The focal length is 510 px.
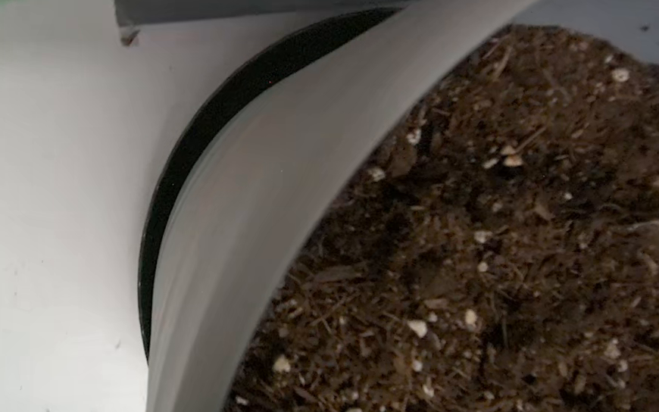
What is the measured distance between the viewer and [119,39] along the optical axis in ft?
0.697

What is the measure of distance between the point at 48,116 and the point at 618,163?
201mm

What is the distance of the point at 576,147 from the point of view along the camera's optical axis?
151 mm

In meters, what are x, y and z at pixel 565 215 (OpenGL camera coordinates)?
(0.058, -0.002, -0.160)

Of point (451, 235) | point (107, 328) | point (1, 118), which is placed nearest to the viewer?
point (451, 235)

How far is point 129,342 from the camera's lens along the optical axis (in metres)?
0.228

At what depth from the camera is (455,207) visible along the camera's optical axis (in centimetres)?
14.6

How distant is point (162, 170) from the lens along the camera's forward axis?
0.225m

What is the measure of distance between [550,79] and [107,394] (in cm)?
20.8

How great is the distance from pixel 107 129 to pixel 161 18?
6.1cm

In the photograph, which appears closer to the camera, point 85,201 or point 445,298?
point 445,298

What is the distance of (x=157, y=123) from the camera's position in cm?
22.2

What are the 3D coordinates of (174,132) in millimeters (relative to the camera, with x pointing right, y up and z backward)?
(-71, 31, -225)

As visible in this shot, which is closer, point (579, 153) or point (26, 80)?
point (579, 153)

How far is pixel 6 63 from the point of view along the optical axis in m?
0.196

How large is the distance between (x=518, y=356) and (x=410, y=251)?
0.134 feet

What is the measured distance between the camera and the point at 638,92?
153mm
